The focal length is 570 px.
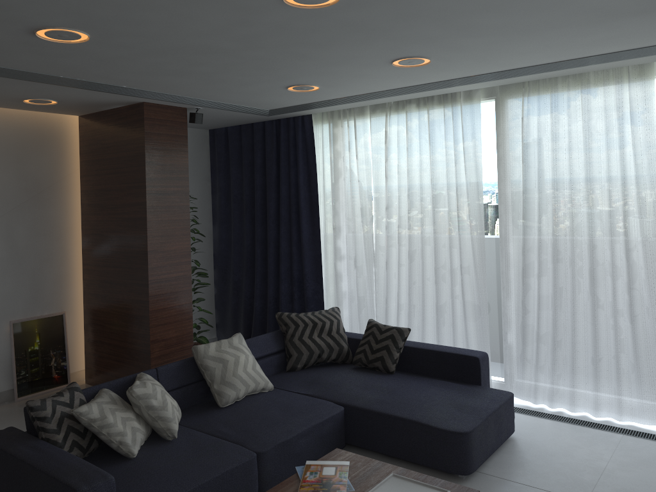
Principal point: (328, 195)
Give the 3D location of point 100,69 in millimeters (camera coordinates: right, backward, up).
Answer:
(-1456, -3628, 808)

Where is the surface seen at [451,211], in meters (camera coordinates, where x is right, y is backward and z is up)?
(1.08, -4.92, -0.14)

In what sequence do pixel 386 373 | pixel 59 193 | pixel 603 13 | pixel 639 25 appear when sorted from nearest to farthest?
pixel 603 13 → pixel 639 25 → pixel 386 373 → pixel 59 193

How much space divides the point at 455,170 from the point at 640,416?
227 cm

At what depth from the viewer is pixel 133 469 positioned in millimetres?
2876

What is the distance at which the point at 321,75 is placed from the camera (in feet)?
13.1

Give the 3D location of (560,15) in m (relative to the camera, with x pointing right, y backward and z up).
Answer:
(1.16, -2.81, 0.90)

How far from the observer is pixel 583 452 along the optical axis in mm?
3635

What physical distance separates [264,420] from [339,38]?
2335 millimetres

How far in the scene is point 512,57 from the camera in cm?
364

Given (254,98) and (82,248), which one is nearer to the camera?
(254,98)

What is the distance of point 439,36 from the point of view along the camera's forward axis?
10.2 ft

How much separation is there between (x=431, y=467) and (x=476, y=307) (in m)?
1.64

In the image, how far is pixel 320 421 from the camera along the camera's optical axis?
3538 mm

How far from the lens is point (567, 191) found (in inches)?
170

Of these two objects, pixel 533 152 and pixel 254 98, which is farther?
pixel 254 98

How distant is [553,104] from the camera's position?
4317mm

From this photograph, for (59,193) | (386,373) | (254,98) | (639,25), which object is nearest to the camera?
(639,25)

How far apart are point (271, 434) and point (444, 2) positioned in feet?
8.37

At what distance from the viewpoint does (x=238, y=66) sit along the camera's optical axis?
12.0 feet

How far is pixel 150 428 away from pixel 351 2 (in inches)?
102

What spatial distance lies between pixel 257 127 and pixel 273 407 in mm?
3317

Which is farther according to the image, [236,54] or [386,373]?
[386,373]
